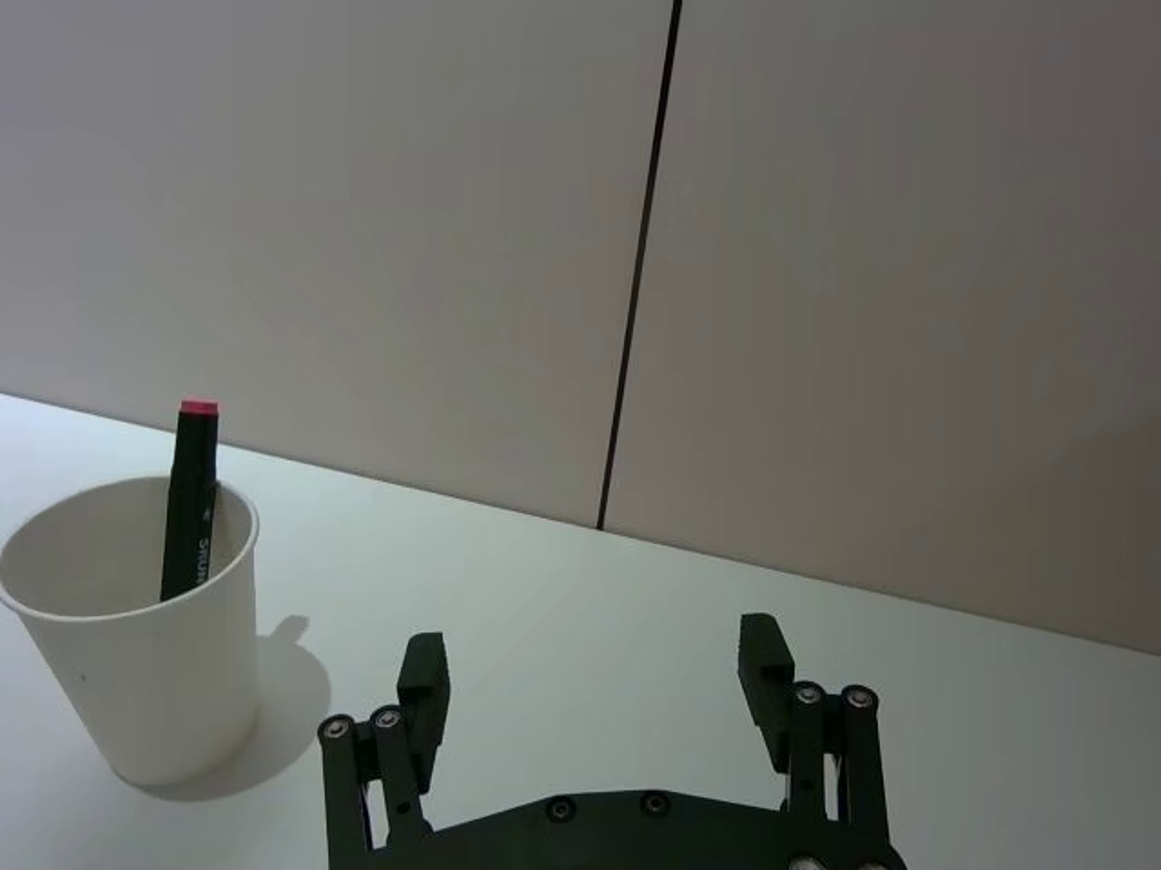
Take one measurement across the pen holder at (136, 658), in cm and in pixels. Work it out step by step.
True size ≈ 13.2 cm
Opposite edges: (129, 479), (129, 782)
Size in pixels = 782 - 479 = 303 px
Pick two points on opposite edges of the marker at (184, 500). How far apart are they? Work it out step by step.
True size ≈ 1.9 cm
Opposite edges: (167, 499), (214, 503)
Size in pixels = √((214 - 167)² + (503 - 499)²) = 47 px
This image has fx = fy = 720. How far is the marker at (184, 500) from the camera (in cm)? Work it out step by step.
Depth = focal length × true size / size in pixels = 720 × 1.9 / 47 = 29.1 cm
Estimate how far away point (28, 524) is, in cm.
27.8
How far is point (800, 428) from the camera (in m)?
0.43
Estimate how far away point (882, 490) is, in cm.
43.7
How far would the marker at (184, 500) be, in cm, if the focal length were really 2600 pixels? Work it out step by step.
Depth = focal length × true size / size in pixels = 2600 × 1.9 / 47 = 105.1 cm
